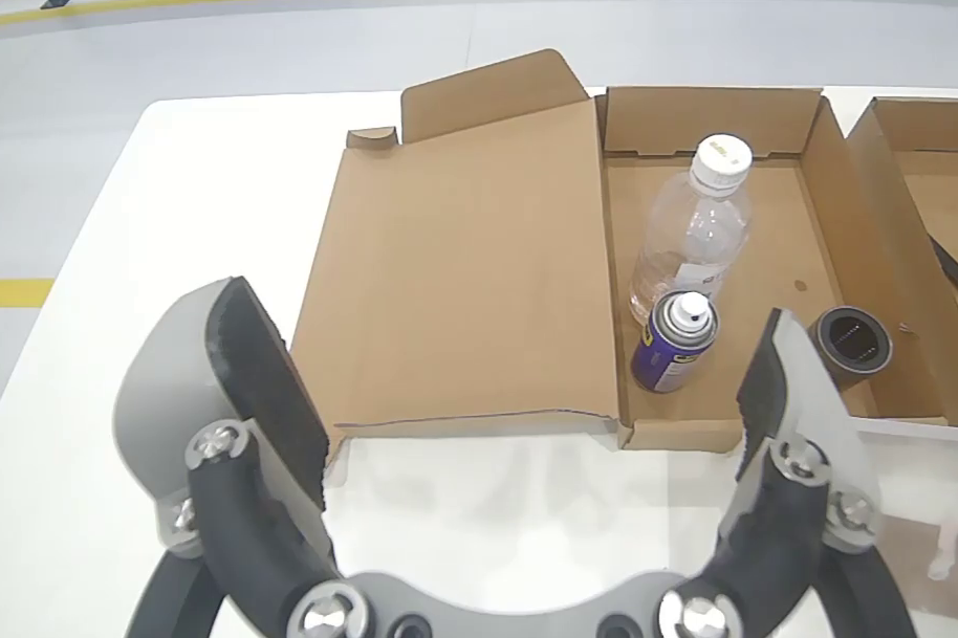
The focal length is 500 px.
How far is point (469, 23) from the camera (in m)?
2.005
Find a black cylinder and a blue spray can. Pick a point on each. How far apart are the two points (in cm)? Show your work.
Black cylinder: pixel (854, 339), depth ≈ 35.0 cm
Blue spray can: pixel (676, 339), depth ≈ 31.5 cm
Gap in the image plane ≈ 14.0 cm
Depth gap = 35.0 - 31.5 = 3.5 cm
Straight-line distance = √(gap in the image plane² + depth gap²) = √(14.0² + 3.5²) = 14.4 cm
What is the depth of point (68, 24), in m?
2.184
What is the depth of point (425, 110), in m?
0.497
